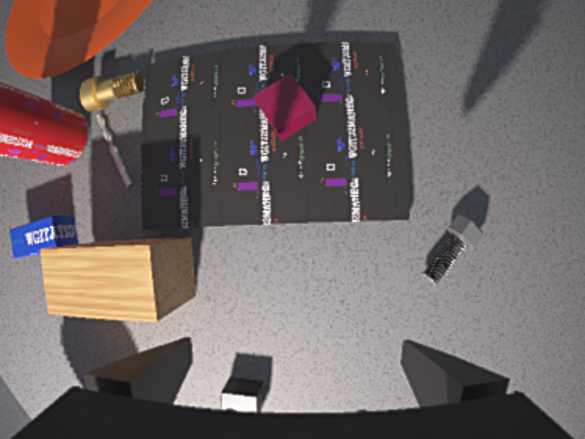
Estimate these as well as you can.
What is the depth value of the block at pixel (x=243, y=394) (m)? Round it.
0.24 m.

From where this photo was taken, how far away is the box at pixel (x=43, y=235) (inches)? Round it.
10 in.

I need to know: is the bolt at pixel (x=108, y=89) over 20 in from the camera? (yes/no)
No.

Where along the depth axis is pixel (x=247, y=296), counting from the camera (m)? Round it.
0.26 m.

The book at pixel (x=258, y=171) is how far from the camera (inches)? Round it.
10 in.

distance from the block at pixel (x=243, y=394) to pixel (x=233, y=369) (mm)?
32 mm.

